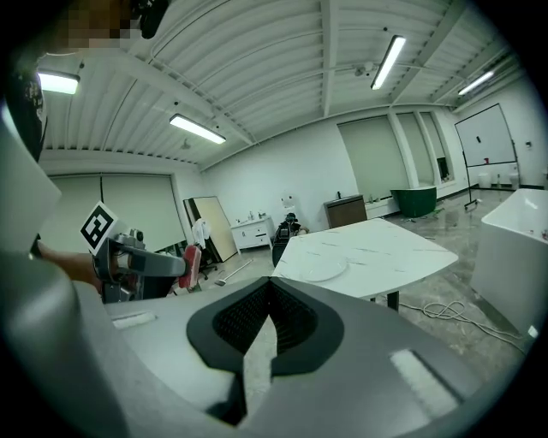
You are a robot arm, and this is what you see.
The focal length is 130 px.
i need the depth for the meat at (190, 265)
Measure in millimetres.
147 mm
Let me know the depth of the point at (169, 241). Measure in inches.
106.9 in
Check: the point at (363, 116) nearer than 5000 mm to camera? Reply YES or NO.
YES
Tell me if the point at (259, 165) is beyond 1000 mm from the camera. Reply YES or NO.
YES
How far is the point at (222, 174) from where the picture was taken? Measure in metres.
3.775 m
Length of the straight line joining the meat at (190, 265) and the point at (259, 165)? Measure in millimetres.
3579 mm
